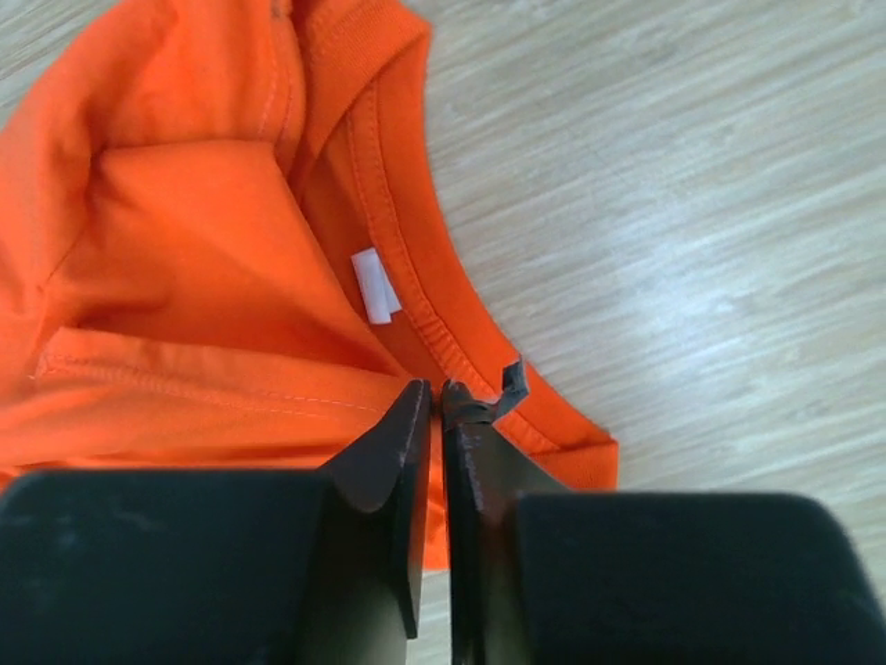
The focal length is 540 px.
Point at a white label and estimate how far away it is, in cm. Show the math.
Pixel: (380, 298)
Opposite edges: (366, 249), (387, 322)
Apparent size = √((387 − 366)² + (322 − 249)²) = 76 px
Physical size ≈ 2.9 cm
Distance from the camera = focal length × physical size ÷ apparent size = 540 × 2.9 ÷ 76 = 20.6 cm
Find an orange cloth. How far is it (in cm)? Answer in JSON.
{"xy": [201, 165], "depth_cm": 18.3}
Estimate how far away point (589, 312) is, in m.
0.203
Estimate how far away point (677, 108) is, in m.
0.184
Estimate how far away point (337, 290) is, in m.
0.192
